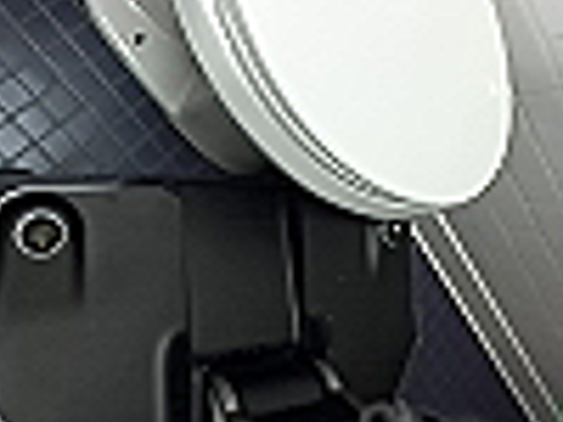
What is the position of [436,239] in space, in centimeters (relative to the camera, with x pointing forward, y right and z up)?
(121.0, 37.5, -6.9)

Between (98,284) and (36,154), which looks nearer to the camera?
(98,284)

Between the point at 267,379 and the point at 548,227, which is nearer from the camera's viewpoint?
the point at 267,379

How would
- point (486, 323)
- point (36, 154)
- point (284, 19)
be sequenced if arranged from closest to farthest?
point (284, 19), point (36, 154), point (486, 323)

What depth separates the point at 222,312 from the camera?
0.71m

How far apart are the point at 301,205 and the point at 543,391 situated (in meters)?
1.09

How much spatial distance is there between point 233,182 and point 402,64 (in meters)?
0.31

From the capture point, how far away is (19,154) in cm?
81.5

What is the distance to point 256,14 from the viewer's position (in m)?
0.50

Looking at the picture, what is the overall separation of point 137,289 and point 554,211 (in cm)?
73.1

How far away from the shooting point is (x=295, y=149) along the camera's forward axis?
0.58 m

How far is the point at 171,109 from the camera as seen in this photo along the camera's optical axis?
2.988 ft

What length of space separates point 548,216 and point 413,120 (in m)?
0.48

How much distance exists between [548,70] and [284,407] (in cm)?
59.2

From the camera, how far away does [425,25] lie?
2.008ft

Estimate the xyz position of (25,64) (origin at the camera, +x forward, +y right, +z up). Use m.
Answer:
(0.821, -0.410, 0.234)

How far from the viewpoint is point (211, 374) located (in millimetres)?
621

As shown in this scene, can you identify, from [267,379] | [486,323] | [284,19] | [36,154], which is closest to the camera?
[284,19]

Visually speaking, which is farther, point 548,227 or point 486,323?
point 486,323

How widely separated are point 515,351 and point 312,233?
0.89m

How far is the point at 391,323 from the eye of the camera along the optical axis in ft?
2.69

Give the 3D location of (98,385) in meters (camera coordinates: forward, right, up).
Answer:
(0.589, -0.215, -0.206)

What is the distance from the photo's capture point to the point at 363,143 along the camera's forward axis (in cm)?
57.3
